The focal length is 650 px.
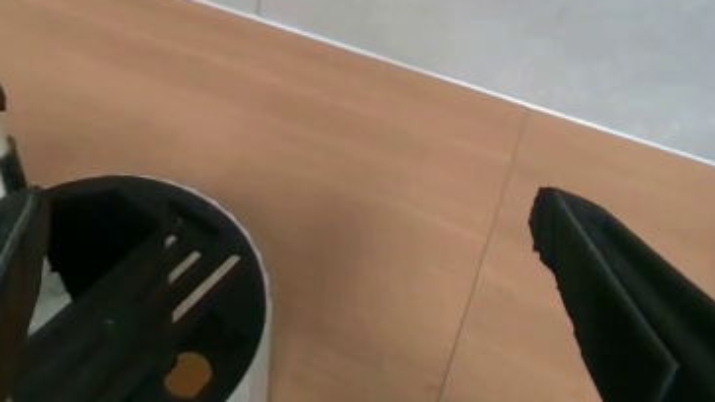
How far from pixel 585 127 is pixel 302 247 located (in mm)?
316

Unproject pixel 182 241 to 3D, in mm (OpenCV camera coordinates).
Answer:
(-87, 20, 309)

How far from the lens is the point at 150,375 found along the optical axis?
26.6cm

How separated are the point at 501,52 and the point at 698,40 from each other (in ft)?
0.52

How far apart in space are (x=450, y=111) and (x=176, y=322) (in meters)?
0.46

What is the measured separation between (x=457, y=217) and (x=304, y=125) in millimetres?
178

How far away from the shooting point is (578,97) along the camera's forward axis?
66.3 cm

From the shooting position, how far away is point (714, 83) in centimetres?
61.5

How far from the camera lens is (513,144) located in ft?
2.22

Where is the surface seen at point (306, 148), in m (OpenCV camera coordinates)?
(-0.052, -0.052, 0.637)

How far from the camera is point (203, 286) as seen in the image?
0.30 meters

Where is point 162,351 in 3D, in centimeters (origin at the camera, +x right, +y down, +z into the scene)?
(-8.6, 6.6, 27.2)

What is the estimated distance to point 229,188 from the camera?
0.58 meters

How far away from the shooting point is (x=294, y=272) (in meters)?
0.54

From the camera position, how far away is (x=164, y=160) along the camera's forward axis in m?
0.60

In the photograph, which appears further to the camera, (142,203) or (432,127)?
(432,127)

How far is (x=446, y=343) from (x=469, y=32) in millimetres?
308

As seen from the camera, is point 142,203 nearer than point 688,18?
Yes

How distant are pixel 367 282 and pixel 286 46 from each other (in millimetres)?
312

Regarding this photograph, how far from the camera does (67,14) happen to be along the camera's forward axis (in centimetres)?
71.1

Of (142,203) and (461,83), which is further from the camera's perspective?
(461,83)
